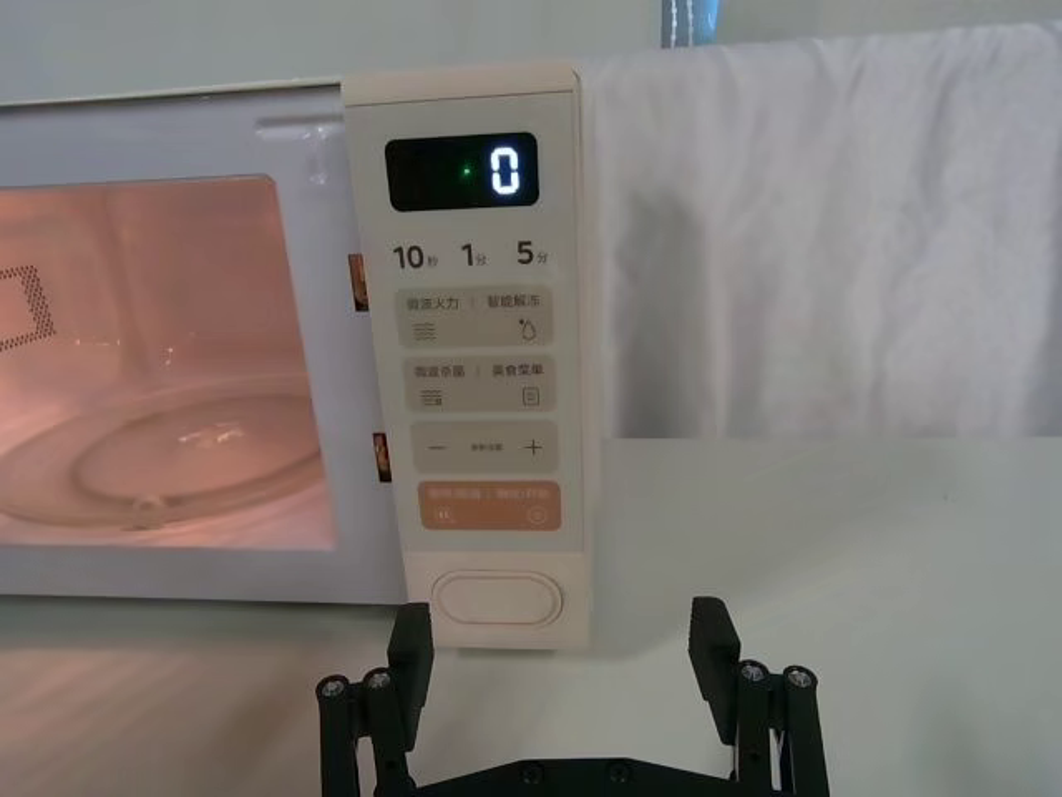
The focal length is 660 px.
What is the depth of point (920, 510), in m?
0.417
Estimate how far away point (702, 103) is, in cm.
51.8
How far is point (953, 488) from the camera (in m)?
0.439
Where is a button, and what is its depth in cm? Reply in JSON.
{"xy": [470, 596], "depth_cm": 28.8}
